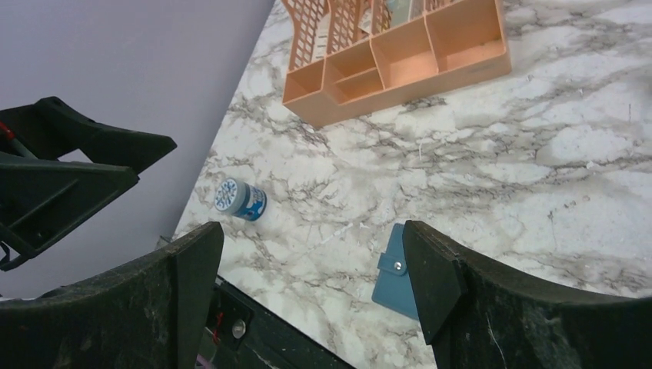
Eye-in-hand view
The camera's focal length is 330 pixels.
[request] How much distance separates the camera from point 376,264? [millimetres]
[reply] approx. 451 millimetres
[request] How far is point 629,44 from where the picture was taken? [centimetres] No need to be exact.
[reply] approx. 36 centimetres
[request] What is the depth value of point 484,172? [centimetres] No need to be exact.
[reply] approx. 41 centimetres
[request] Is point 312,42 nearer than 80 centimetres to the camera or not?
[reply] yes
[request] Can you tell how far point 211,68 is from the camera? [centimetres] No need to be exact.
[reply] approx. 81 centimetres
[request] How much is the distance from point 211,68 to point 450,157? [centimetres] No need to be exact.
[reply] approx. 64 centimetres
